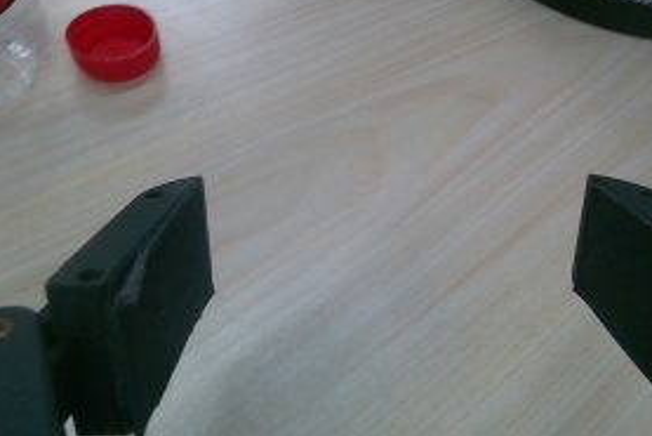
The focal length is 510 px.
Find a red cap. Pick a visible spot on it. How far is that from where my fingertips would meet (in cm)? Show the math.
Where the fingertips would meet: pixel (390, 203), depth: about 11.2 cm
Red cap: pixel (114, 38), depth: about 20.1 cm
Ahead = object depth - fingertip depth = 20.1 - 11.2 = 8.9 cm
Right of the fingertips: about -10.1 cm
Down from the fingertips: about -6.0 cm
Distance = sqrt(ahead^2 + right^2 + down^2) = sqrt(8.9^2 + (-10.1)^2 + (-6.0)^2) = 14.7 cm
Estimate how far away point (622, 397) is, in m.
0.14
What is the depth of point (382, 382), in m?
0.14
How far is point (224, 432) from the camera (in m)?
0.12
